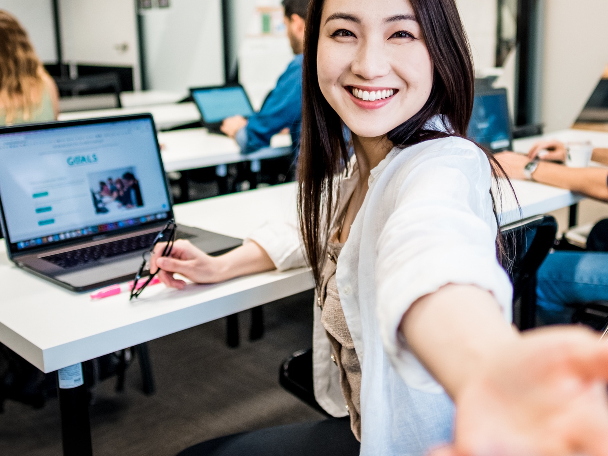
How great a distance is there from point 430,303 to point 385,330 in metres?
0.04

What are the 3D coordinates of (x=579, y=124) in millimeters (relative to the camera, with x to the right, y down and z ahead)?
(1434, -540, 3429)

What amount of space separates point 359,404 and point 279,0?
4.26 meters

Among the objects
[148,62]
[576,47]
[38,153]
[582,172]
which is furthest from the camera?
[148,62]

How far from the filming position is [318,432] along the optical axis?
1188 mm

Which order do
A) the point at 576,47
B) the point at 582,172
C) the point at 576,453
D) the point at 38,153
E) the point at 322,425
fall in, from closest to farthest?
the point at 576,453
the point at 322,425
the point at 38,153
the point at 582,172
the point at 576,47

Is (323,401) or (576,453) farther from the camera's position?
(323,401)

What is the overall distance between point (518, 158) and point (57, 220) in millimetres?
1517

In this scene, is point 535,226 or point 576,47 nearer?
point 535,226

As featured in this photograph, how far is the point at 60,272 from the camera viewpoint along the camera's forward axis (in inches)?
54.6

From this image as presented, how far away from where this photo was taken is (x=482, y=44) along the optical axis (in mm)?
3759

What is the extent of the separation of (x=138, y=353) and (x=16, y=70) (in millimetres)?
1377

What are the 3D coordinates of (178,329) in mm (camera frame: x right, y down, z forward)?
(-216, 176, 1191)

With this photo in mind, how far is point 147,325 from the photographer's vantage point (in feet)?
3.83

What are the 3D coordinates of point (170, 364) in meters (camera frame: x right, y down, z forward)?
(-0.52, 0.53, 2.69)

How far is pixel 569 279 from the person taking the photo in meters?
1.94

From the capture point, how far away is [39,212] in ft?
4.86

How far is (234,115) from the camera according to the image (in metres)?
3.44

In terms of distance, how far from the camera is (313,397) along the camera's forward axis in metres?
1.46

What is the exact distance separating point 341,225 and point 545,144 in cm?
147

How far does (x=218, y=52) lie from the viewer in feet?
17.1

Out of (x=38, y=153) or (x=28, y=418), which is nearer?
(x=38, y=153)

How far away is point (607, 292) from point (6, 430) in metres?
1.91
